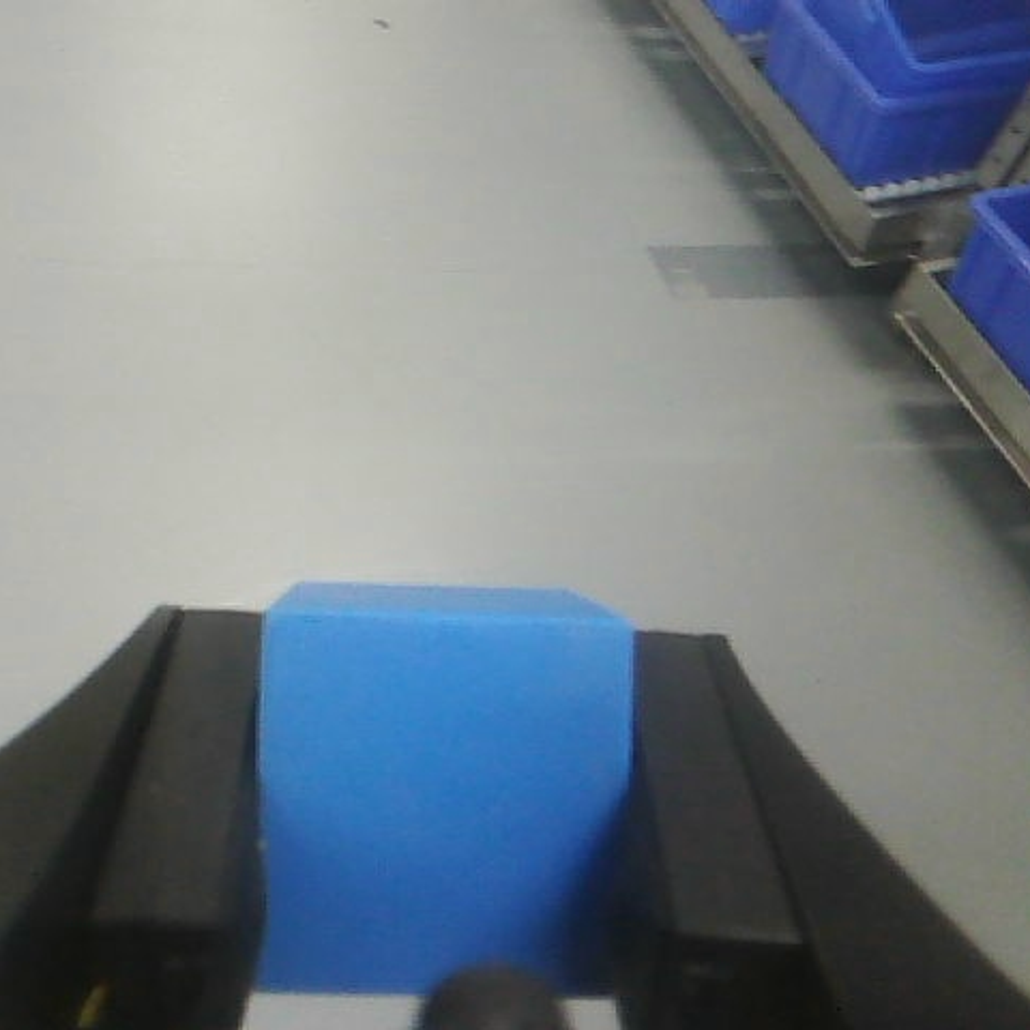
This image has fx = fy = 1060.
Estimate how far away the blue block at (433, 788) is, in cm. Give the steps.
Actual span: about 3.3 cm
Edge pixels: (262, 788), (626, 790)
Apparent span = sqrt((626 - 262)^2 + (790 - 788)^2) = 364 px
Depth = focal length * actual span / apparent span = 1060 * 3.3 / 364 = 9.6 cm
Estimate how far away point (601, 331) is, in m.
1.66
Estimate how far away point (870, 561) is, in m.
1.43
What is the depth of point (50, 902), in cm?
6.9
